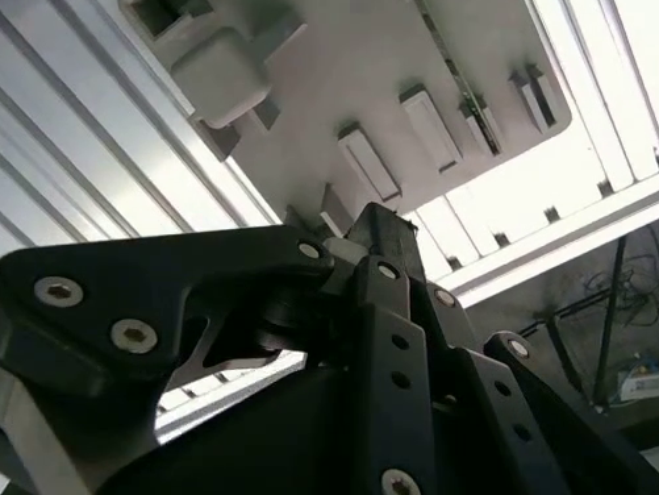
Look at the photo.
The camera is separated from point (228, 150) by 33 cm.
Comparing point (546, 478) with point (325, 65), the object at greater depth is point (325, 65).
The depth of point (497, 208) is 38 cm.
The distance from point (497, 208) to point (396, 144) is 9 cm.
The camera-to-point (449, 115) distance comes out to 33 cm.
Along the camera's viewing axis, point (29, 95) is 36 cm out.
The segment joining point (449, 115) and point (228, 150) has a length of 14 cm.
